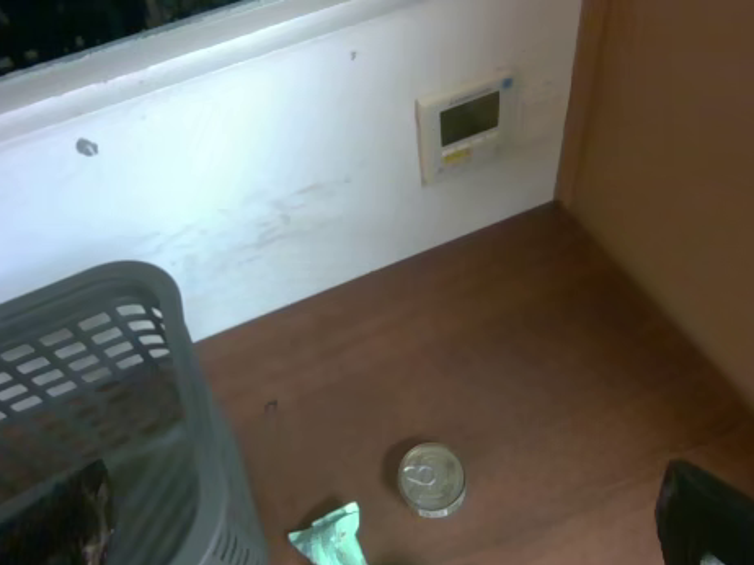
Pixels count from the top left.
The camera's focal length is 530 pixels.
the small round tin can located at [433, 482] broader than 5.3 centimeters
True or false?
true
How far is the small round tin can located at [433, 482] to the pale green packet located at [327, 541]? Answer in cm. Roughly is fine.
13 centimeters
